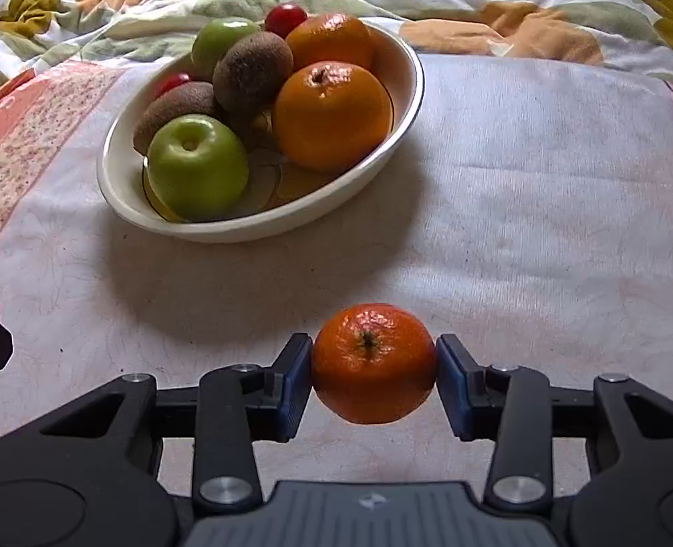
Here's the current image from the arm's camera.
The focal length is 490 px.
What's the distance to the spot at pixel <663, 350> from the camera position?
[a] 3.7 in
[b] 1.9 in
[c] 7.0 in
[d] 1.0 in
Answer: [c]
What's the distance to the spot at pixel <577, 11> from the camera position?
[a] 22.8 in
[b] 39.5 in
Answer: [a]
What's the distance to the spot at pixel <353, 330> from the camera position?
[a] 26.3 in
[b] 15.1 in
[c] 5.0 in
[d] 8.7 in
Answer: [c]
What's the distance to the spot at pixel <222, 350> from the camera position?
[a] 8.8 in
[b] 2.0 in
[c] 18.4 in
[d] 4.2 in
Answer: [a]
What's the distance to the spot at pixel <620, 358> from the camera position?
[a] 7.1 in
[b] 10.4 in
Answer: [a]
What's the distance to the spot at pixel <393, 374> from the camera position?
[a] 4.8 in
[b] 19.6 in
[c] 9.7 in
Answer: [a]
